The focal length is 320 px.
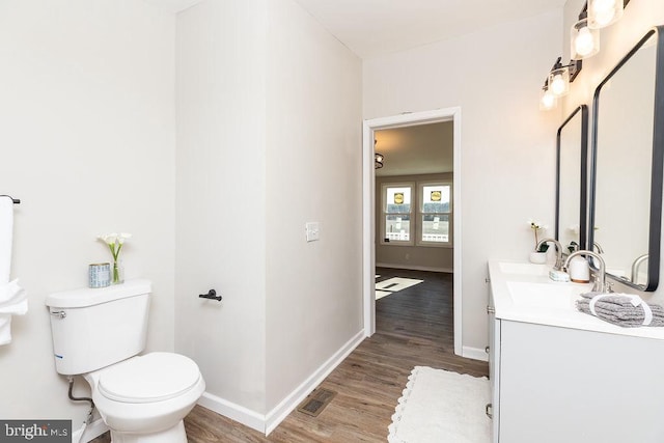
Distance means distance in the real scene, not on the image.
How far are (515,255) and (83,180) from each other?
281 centimetres

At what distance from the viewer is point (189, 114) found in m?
2.01

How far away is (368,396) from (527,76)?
2.53m

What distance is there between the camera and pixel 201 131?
196 cm

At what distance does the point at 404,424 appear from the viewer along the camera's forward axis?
70.6 inches

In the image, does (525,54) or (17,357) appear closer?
(17,357)

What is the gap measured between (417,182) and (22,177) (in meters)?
6.95

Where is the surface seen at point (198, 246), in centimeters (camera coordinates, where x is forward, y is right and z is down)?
(197, -82, 15)

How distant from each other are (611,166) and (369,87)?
2003mm

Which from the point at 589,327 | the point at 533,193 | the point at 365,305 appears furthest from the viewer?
the point at 365,305

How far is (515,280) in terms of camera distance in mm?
1769

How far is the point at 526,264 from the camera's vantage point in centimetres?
231

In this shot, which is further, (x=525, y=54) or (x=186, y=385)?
(x=525, y=54)

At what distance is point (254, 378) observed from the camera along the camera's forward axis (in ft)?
5.85

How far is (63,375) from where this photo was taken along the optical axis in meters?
1.56

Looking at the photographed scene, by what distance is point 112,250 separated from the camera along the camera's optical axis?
1.72 m

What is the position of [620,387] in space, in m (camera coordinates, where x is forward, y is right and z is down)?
(1.00, 0.90, 0.52)

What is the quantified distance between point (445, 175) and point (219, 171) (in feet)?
20.3

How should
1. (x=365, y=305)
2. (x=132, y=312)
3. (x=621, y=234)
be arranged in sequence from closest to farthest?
(x=621, y=234) → (x=132, y=312) → (x=365, y=305)

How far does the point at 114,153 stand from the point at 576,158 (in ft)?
8.65

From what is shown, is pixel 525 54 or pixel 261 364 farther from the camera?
pixel 525 54

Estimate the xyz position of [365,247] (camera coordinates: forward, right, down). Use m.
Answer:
(3.02, 0.32, 0.24)

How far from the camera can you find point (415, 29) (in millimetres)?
2443
